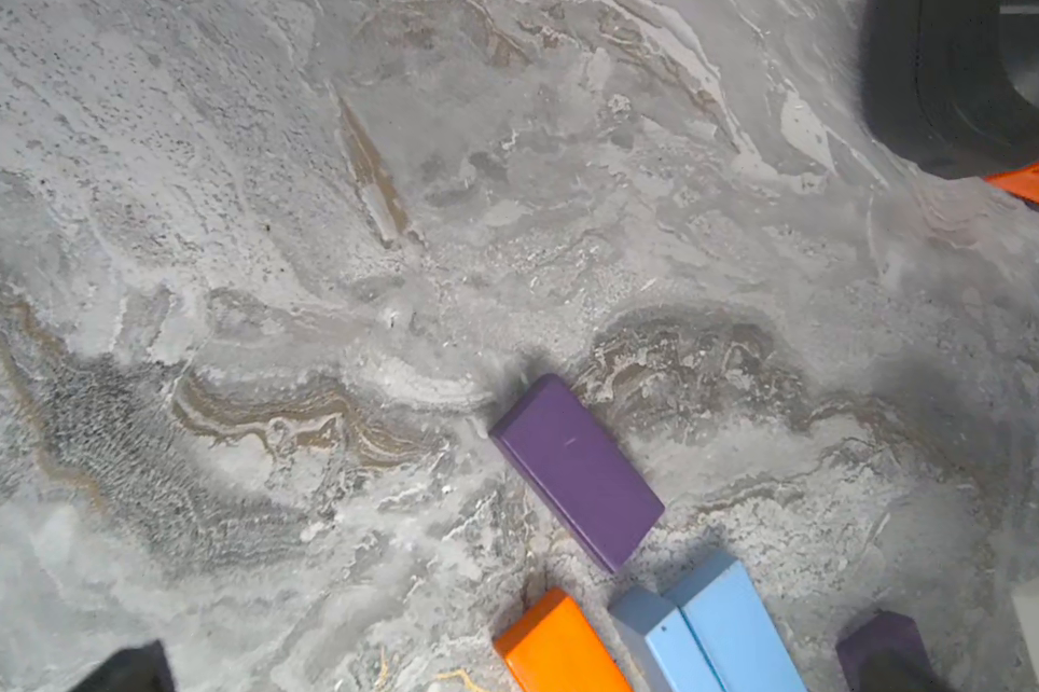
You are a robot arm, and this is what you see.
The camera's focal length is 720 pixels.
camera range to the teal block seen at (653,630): 23.1 cm
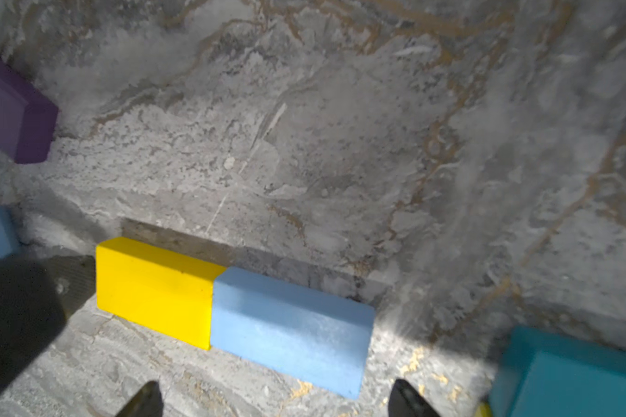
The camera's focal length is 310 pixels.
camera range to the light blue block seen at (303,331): 10.8 cm
